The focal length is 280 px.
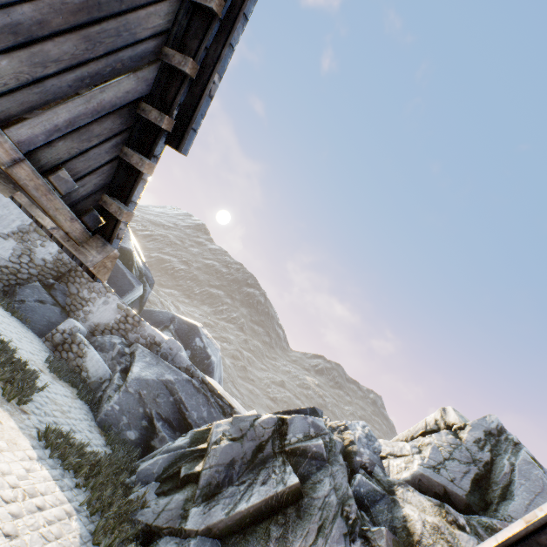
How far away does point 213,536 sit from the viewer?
17.8ft

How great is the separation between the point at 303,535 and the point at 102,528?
3517 millimetres

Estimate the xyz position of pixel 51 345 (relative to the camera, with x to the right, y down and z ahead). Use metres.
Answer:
(-8.34, 2.71, 10.56)

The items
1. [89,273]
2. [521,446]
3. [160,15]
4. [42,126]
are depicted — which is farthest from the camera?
[521,446]

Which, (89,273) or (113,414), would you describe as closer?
(89,273)

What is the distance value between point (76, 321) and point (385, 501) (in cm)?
1195

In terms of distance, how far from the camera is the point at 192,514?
5628 mm

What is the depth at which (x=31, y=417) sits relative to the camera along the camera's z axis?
6.14 m

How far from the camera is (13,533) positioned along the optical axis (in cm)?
372

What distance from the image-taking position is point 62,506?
4752 mm

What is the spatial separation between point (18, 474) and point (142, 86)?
620 centimetres

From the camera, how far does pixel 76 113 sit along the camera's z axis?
1778 millimetres

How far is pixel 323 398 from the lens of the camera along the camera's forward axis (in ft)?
257

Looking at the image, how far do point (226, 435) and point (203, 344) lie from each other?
14.6 m

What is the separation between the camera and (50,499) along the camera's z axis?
4.69 m

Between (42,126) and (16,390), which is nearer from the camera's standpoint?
(42,126)

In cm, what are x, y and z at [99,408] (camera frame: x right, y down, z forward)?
(-550, 429, 888)

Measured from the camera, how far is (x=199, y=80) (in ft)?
6.59

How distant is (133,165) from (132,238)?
64.7 ft

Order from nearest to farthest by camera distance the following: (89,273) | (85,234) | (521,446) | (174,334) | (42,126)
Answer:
(42,126), (85,234), (89,273), (521,446), (174,334)

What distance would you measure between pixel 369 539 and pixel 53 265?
1431 cm

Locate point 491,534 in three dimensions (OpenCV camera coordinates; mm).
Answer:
(3954, 4730, 5053)
